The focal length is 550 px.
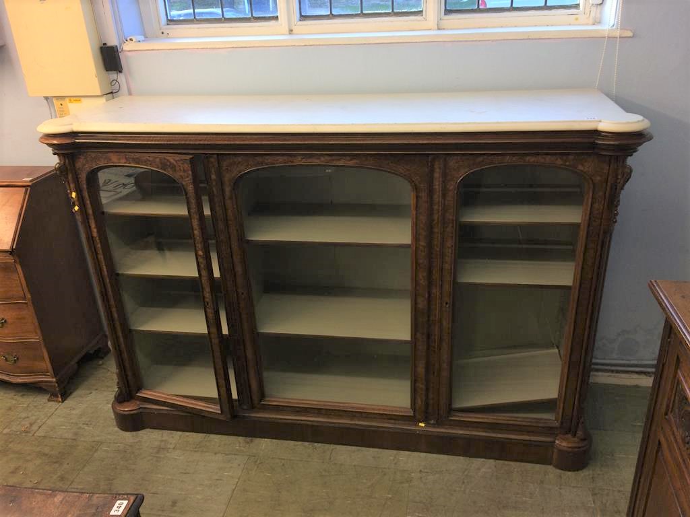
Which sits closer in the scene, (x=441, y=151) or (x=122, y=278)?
(x=441, y=151)

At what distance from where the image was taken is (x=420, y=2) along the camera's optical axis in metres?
2.15

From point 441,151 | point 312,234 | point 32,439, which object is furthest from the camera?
point 32,439

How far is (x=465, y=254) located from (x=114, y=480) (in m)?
1.53

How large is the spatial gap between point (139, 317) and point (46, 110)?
3.32 feet

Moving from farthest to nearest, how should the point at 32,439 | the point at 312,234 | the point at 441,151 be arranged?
the point at 32,439 > the point at 312,234 > the point at 441,151

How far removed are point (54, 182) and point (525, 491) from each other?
7.36ft

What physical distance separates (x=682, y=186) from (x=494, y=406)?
1.09 m

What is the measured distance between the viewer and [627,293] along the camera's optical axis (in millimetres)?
2270

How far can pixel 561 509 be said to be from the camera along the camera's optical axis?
6.03 ft

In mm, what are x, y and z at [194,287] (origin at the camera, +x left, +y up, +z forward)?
(583, -114, 2117)

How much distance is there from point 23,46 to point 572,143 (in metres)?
2.09

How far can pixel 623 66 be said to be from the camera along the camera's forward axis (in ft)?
6.36

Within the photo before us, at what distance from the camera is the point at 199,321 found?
2.15 meters

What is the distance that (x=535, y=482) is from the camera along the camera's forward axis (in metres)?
1.95

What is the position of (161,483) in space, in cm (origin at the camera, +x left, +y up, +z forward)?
(68, -83, 201)

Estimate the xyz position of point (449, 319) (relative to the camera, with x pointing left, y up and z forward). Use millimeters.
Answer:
(-351, -206, 1843)

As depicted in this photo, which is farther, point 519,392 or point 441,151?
point 519,392

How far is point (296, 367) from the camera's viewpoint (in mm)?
2213

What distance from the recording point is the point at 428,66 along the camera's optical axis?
205cm

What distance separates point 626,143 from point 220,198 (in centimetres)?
120

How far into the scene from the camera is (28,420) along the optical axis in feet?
7.73
